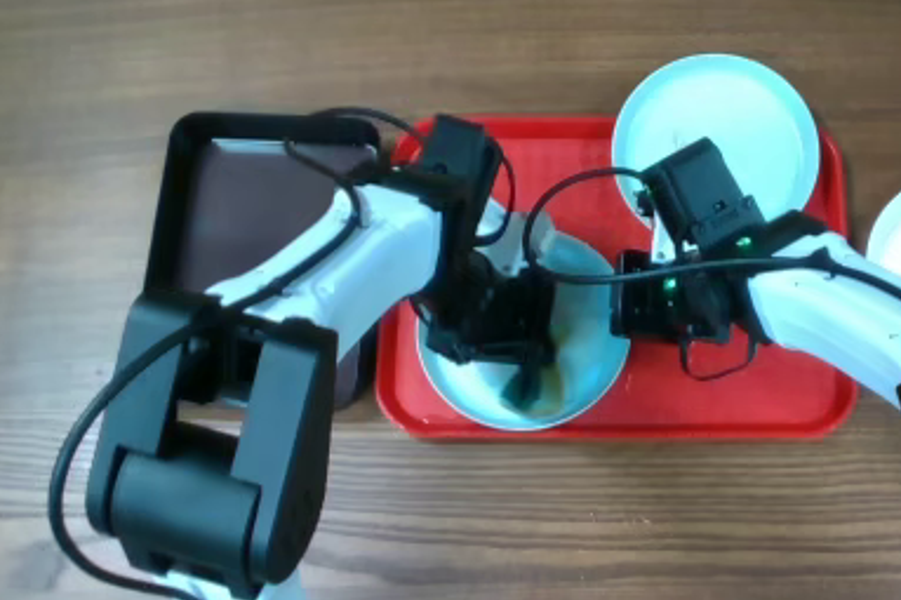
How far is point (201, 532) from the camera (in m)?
0.484
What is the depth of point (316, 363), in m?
0.476
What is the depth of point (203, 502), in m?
0.483
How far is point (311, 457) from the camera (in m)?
0.501
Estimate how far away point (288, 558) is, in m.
0.505
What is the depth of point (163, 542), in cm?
49.2
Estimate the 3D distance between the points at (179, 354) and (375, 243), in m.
0.140
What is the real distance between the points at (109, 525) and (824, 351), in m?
0.387
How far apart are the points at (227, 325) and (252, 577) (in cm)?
11.8
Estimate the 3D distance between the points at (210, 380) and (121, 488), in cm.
6.6
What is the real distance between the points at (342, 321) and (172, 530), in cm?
13.0
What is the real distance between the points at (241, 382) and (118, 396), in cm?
5.6
